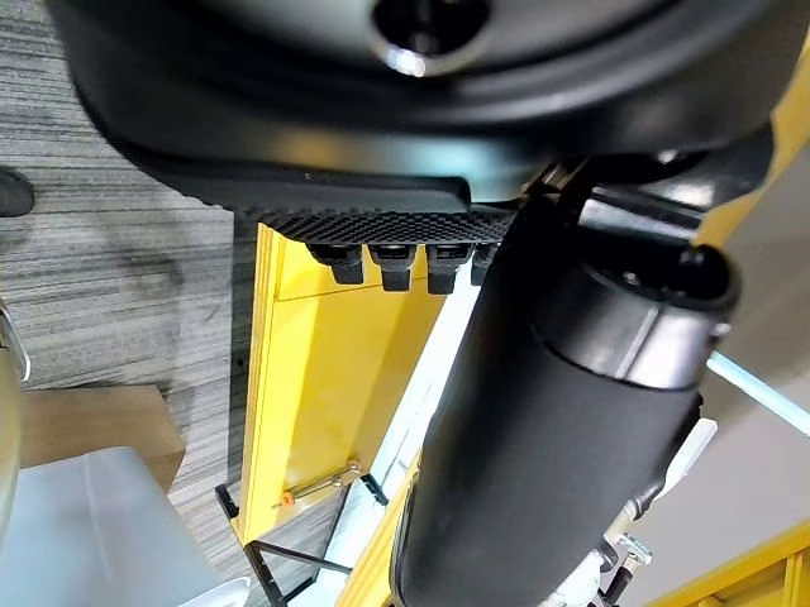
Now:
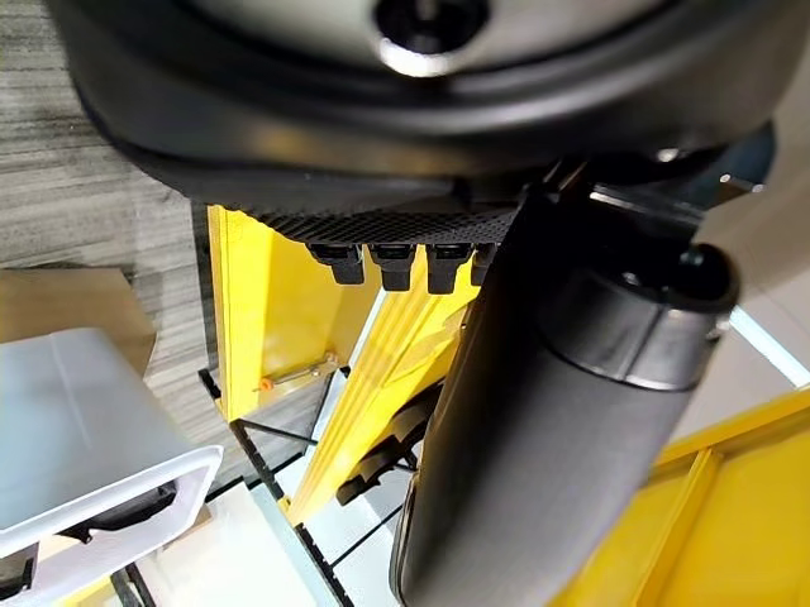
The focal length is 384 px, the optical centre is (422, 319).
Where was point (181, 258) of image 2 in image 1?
[216, 372]
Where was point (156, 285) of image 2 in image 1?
[188, 399]
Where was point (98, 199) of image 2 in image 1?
[146, 320]
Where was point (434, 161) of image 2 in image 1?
on the gripper
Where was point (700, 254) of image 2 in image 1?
on the gripper
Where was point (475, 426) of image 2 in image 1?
on the gripper
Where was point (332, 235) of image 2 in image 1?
on the gripper
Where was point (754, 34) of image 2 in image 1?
on the gripper
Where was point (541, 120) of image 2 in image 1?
on the gripper
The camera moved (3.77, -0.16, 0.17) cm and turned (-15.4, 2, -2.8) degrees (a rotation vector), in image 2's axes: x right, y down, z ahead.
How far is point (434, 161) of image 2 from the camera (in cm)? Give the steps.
In image 1: it moves with the camera, so can't triangulate
Depth by eye ~ 5.3 cm
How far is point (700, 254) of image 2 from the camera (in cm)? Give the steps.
In image 1: it moves with the camera, so can't triangulate
Depth by eye ~ 5.5 cm
